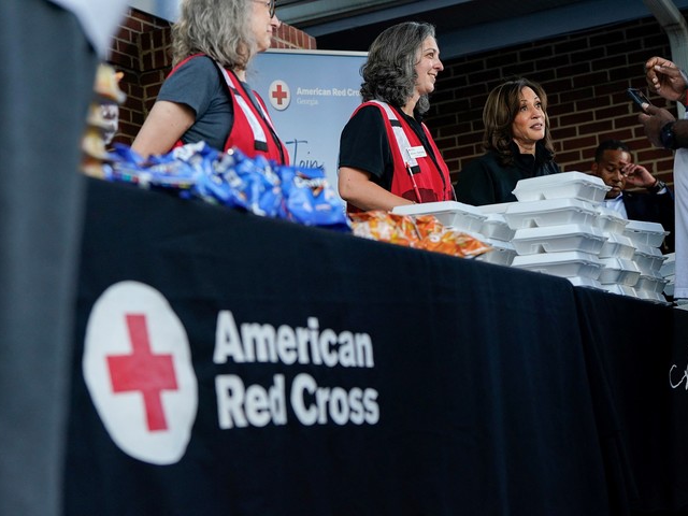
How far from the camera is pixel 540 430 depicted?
7.98 feet

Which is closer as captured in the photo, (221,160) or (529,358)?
(221,160)

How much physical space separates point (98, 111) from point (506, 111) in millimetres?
2989

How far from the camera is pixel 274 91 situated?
19.0 feet

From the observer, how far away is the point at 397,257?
2022 mm

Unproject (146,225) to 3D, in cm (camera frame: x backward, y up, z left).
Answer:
(-145, 4, 27)

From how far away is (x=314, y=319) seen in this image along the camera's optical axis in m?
1.76

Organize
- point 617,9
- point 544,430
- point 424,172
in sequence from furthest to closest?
point 617,9 → point 424,172 → point 544,430

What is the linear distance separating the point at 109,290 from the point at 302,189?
2.02ft

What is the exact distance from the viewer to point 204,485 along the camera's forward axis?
1480 mm

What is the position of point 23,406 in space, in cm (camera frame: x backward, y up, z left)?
(-79, -11, 24)

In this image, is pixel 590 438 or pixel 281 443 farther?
pixel 590 438

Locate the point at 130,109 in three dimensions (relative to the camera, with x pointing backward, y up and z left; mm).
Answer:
(-5720, 796, 1141)

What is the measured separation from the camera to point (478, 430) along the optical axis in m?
2.16

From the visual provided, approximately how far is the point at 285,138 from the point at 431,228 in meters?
3.46

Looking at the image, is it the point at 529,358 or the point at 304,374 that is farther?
the point at 529,358

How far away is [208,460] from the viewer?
1.49 meters

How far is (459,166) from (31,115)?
7.04 meters

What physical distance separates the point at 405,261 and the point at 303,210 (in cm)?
25

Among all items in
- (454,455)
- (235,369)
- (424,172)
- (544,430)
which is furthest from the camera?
(424,172)

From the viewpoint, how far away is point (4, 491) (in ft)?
2.56

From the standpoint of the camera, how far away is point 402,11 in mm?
6575

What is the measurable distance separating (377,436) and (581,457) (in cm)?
89
